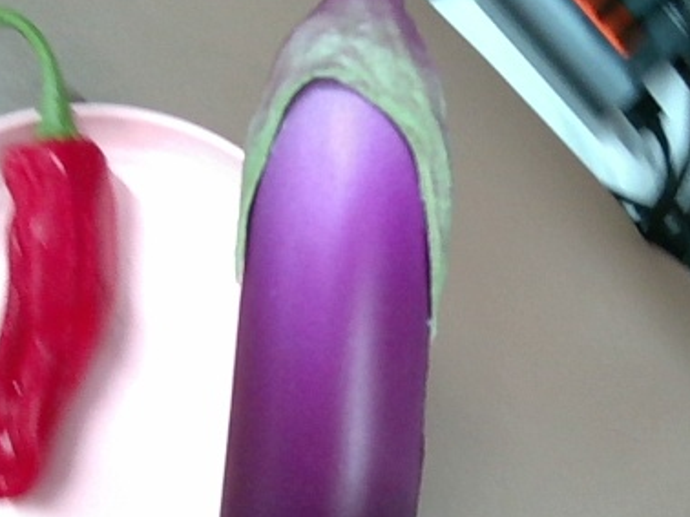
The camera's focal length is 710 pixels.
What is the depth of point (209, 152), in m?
0.28
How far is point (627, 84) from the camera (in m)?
0.33
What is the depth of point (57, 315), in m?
0.25
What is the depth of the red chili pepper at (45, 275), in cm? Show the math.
True span: about 15.9 cm
Edges: (41, 474), (50, 47)
Apparent span = sqrt((50 - 41)^2 + (474 - 47)^2) = 427 px
Distance from the camera = focal length * true span / apparent span = 710 * 15.9 / 427 = 26.4 cm
